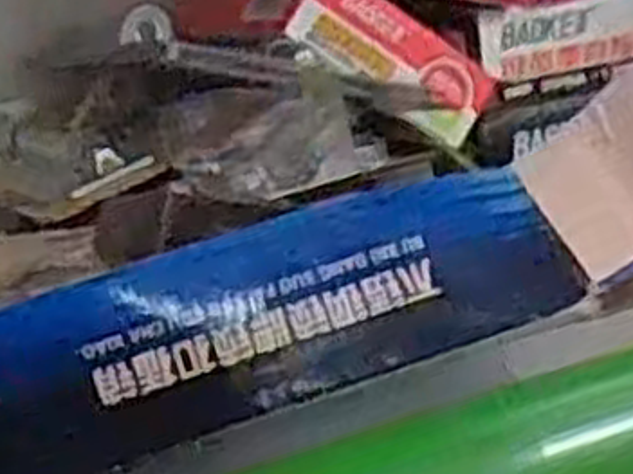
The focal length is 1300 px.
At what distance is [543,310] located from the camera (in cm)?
30.8

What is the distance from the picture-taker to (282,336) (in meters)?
0.288

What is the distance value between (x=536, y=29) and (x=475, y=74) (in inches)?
1.31

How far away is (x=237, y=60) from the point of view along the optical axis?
382 mm

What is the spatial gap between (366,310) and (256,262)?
0.029 metres

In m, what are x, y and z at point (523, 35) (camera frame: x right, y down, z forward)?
(0.076, -0.074, 0.489)

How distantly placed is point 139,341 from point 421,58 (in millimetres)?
213

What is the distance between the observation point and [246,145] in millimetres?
369

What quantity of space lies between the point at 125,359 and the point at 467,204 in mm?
95

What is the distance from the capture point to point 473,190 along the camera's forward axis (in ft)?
1.060

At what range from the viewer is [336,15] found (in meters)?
0.446

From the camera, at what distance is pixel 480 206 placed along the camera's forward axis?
321mm

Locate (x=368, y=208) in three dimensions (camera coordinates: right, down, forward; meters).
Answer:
(0.013, -0.007, 0.320)

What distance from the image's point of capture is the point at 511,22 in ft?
1.592

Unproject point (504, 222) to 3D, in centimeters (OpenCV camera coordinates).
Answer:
(4.5, -0.3, 31.9)

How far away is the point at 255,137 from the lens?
37.0cm

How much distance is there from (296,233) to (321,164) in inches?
2.44
